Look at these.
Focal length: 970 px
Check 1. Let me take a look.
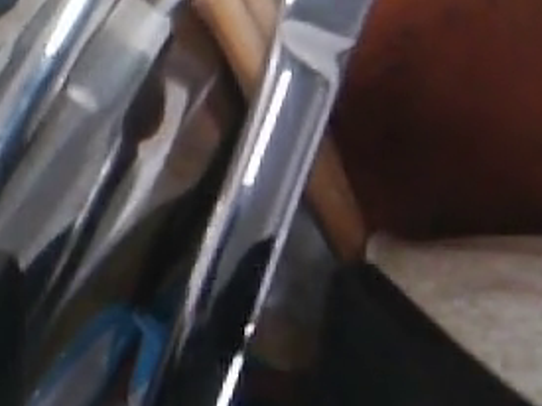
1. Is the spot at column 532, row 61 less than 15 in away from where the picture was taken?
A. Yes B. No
A
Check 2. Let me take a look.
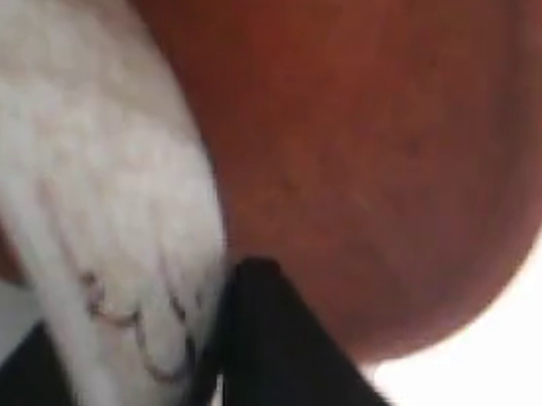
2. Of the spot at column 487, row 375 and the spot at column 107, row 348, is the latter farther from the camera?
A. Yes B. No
B
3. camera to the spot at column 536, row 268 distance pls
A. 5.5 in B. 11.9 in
B
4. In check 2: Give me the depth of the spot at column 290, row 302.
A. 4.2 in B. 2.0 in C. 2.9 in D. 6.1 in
A
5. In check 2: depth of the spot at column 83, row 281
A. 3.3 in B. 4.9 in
A
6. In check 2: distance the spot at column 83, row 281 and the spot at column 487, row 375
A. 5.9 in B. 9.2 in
B
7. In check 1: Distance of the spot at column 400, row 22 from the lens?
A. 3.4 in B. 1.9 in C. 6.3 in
C
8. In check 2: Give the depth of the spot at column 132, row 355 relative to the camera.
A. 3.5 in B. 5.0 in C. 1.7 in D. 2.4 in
A
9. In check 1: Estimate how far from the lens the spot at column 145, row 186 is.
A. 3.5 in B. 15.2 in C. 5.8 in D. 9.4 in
C
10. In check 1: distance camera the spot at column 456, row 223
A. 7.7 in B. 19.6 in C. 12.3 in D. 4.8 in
A
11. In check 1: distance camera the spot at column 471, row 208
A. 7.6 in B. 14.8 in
A
